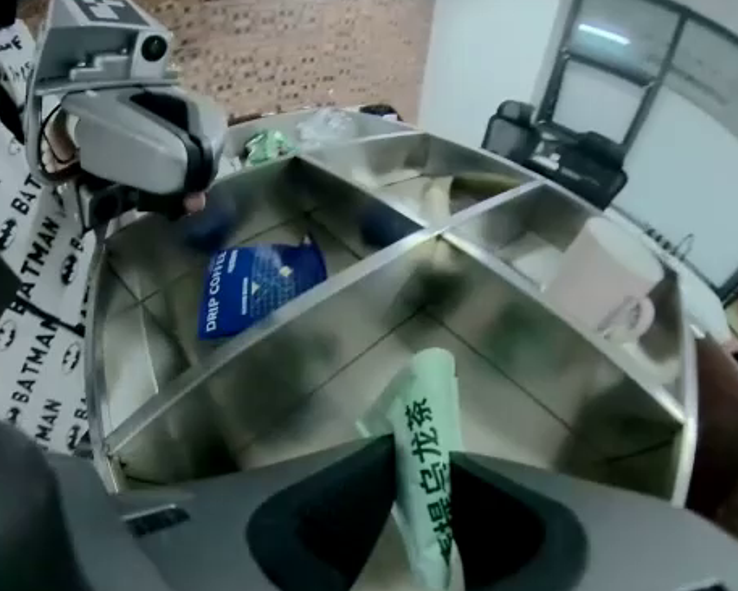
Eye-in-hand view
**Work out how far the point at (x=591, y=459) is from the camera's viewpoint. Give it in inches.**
about 4.3 inches

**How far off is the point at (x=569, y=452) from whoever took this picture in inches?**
about 4.6 inches

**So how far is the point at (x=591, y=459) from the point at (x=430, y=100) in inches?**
about 139.7 inches

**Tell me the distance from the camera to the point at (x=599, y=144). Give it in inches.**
about 40.3 inches

